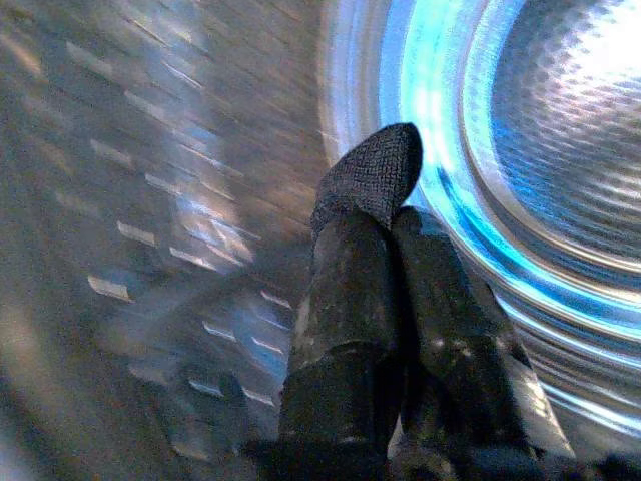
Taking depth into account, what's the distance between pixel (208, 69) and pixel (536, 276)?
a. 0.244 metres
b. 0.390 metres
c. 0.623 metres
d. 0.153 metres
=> b
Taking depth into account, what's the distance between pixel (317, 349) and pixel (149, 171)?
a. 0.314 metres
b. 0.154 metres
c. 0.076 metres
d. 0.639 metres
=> a
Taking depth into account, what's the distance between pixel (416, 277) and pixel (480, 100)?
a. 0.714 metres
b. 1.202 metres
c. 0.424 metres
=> c
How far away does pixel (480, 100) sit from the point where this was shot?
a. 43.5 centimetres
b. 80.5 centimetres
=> a
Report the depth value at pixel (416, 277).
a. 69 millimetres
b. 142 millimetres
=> a
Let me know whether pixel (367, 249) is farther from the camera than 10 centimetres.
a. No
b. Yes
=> a
